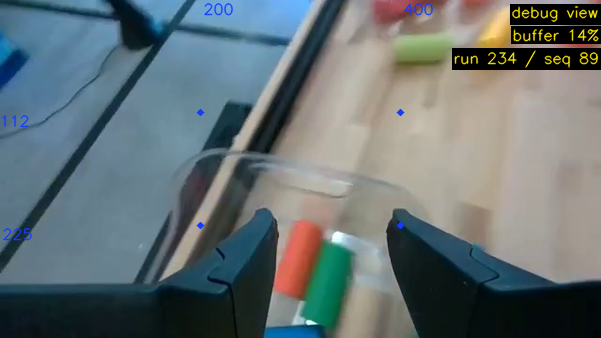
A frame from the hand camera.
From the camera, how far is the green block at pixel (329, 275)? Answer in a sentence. The green block at pixel (329, 275) sits 0.239 metres from the camera.
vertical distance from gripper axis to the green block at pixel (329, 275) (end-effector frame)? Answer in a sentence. In the wrist camera image, the vertical offset of the green block at pixel (329, 275) from the gripper's pointing line is 0.103 metres down.
